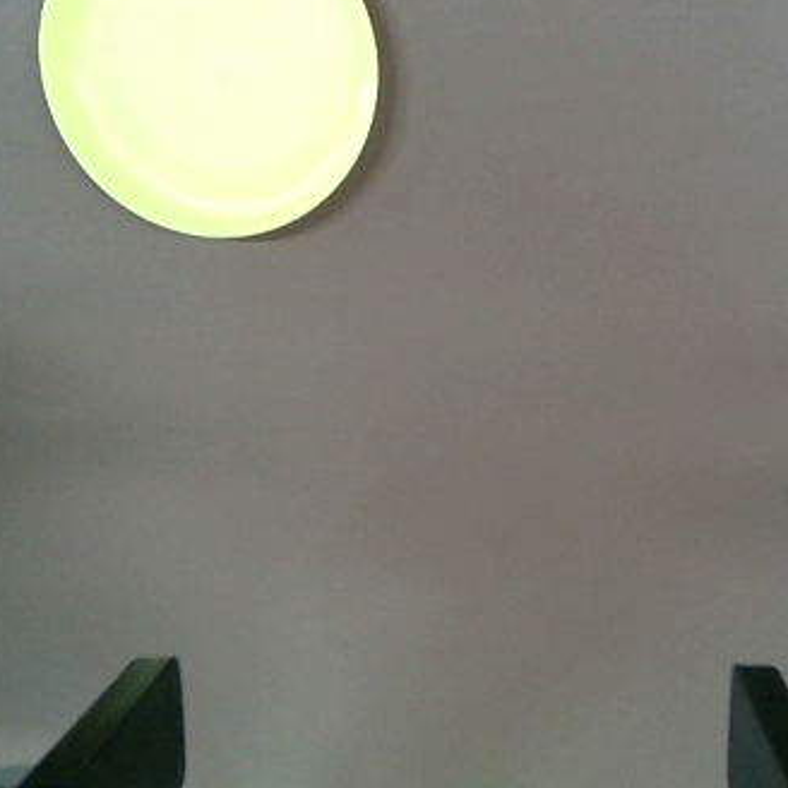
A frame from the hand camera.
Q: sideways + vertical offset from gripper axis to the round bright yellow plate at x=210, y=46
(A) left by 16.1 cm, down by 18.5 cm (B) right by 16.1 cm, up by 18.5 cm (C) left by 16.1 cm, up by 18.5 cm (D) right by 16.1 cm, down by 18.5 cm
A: C
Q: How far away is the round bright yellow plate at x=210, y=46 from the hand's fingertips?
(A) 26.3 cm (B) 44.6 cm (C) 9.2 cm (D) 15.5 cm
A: B
